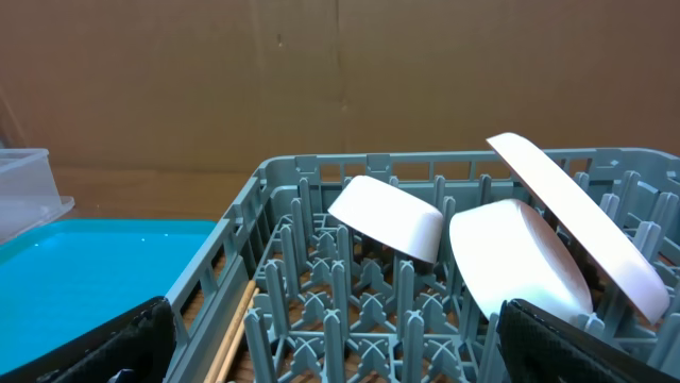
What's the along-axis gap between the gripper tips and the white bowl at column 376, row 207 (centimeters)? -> 20.3 cm.
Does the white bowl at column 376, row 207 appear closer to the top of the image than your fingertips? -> Yes.
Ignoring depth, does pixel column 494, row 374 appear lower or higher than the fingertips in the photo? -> Lower.
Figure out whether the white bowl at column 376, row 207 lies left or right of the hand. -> Right.
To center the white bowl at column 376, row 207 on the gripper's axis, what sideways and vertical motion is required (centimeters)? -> Right by 3.4 cm, down by 7.1 cm.
